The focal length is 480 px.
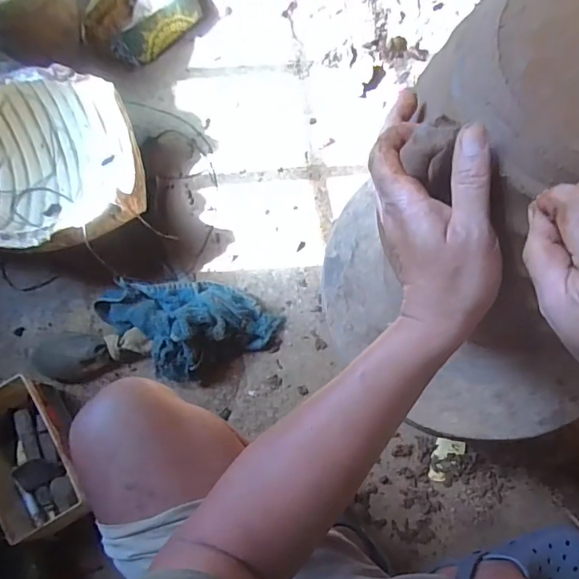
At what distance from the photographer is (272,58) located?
1.104m

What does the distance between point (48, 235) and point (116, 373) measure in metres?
0.243

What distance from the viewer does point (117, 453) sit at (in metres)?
0.434

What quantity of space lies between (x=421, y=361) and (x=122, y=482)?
29.2 cm

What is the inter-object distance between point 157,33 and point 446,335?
1.032 m

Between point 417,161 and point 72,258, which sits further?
point 72,258

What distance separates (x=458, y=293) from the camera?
0.306 meters

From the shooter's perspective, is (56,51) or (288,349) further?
(56,51)

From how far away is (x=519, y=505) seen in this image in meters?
0.716

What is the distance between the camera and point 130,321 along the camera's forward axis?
86.9 centimetres

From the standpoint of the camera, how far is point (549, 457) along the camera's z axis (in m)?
0.731

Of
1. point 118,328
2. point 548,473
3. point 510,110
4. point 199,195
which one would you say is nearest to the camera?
point 510,110

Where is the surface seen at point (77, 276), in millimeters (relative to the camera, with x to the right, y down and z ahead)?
(-373, -11, 933)

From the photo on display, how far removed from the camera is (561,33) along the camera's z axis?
0.318 m

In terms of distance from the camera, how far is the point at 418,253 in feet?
1.026

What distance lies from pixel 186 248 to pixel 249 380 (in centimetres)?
27.7

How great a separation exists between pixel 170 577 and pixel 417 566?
22.33 inches

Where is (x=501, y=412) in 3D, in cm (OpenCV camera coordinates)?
(25.1, 14.6, 53.0)

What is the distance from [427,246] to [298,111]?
2.645 ft

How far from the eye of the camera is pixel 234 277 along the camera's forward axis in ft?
3.008

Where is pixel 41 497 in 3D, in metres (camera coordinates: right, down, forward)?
(-0.399, 0.341, 0.778)

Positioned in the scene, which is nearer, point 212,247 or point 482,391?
point 482,391

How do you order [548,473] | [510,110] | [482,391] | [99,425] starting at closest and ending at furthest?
[510,110] < [99,425] < [482,391] < [548,473]
